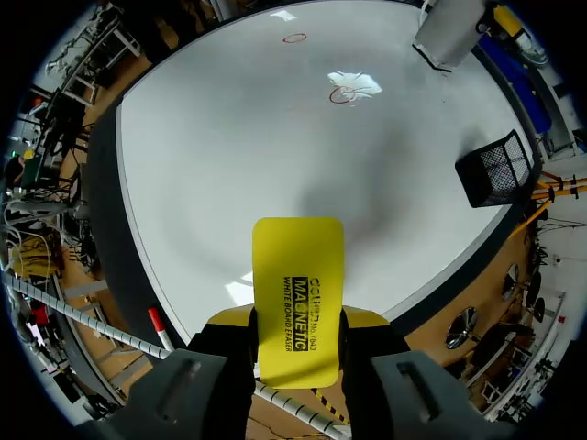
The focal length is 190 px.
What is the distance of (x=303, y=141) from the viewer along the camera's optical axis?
203 millimetres

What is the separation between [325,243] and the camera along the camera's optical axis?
0.311ft

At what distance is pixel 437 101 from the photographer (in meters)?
0.20

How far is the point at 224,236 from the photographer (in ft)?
0.67

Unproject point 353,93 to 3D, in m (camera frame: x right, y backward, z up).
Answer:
(0.071, -0.201, 0.170)

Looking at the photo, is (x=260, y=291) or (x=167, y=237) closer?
(x=260, y=291)

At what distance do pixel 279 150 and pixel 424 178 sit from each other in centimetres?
17.8

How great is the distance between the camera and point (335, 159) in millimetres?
201

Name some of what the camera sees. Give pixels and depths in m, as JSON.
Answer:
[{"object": "flat yellow eraser", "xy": [298, 276], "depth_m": 0.092}]

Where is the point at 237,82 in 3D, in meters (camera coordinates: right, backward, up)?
(-0.085, -0.207, 0.197)

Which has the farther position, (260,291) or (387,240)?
(387,240)

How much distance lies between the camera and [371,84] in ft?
0.66

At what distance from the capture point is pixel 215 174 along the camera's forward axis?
206mm

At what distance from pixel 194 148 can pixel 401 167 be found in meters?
0.26

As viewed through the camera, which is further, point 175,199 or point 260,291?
point 175,199

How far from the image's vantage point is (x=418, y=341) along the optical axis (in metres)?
0.20

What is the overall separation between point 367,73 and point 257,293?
0.30 m

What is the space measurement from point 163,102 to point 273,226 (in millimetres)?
313
